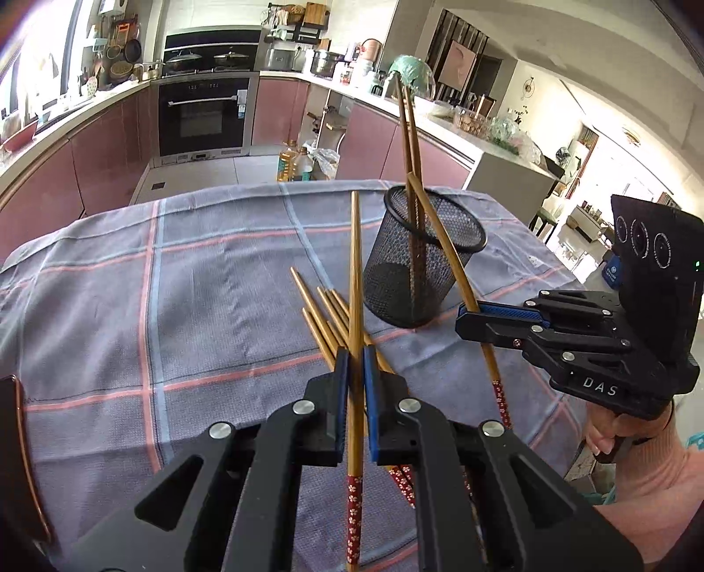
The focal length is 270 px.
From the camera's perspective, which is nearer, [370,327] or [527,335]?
[527,335]

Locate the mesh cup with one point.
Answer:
(423, 264)

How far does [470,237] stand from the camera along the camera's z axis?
0.709ft

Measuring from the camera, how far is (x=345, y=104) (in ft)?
4.377

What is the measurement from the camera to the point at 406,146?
0.208 metres

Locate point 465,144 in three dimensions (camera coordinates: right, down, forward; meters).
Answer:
(0.326, -0.412, 0.669)

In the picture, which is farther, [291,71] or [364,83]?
[291,71]

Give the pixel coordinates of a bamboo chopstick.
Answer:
[354,282]

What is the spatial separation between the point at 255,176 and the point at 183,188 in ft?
1.859

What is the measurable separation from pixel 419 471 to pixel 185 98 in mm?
2432

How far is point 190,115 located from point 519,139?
2.262 metres

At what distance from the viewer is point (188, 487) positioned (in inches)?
1.80

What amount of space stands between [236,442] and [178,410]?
4.52 inches

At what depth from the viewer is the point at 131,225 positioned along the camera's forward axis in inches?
9.28

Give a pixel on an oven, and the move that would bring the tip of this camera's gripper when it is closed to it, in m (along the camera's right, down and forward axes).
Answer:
(200, 115), offset (-1.234, -1.404, 1.476)

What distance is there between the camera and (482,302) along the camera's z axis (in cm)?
15.6

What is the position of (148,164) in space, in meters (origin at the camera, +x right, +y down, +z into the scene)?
(-1.714, -1.003, 1.599)

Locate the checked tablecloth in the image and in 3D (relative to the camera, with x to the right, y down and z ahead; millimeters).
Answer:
(176, 308), at (-147, 20, 189)

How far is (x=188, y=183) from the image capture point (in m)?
1.620

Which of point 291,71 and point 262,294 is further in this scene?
point 291,71

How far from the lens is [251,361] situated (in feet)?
0.596
